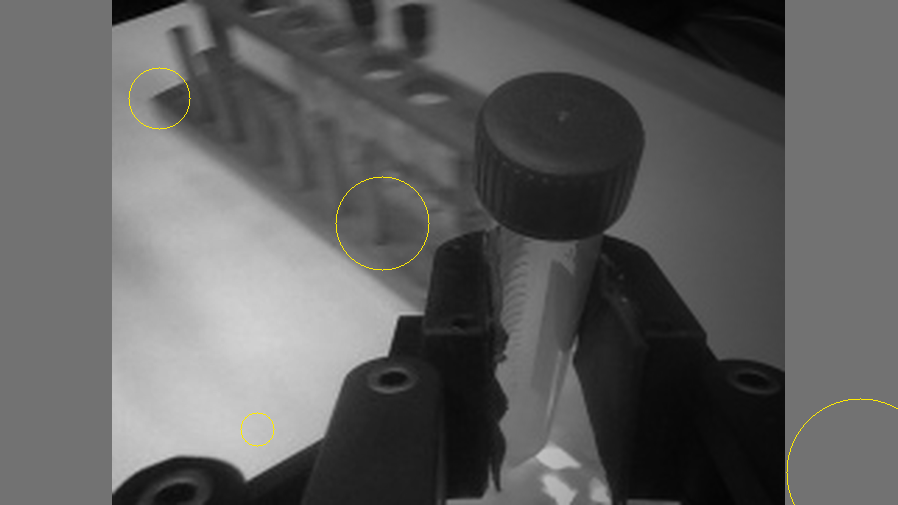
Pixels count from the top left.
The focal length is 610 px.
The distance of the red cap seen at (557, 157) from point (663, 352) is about 3 cm.
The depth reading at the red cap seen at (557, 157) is 6 cm.
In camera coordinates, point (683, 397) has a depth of 7 cm.
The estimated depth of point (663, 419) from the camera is 7 cm.
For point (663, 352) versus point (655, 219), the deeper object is point (655, 219).
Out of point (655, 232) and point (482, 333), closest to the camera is point (482, 333).
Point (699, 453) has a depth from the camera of 7 cm.
